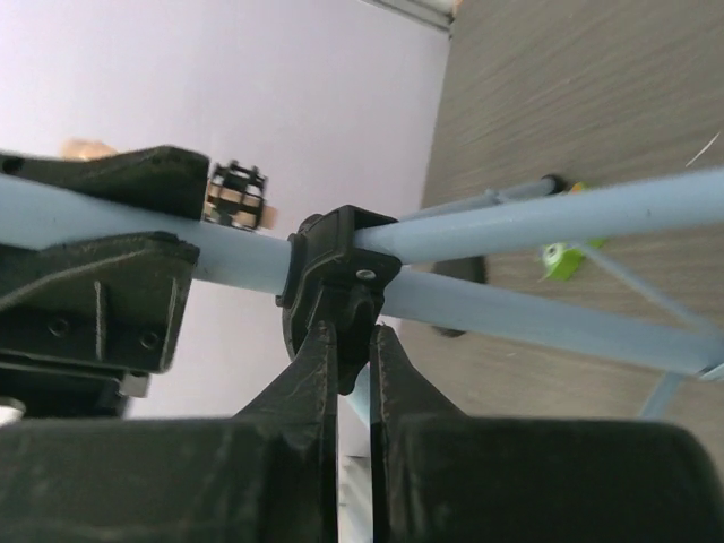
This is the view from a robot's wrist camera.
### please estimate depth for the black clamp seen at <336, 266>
Around 14.5 centimeters

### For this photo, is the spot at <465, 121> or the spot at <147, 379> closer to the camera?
The spot at <147, 379>

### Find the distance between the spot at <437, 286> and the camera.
Around 17.4 centimeters

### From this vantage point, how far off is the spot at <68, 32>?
Around 63.8 centimeters

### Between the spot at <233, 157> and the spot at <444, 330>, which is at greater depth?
The spot at <233, 157>

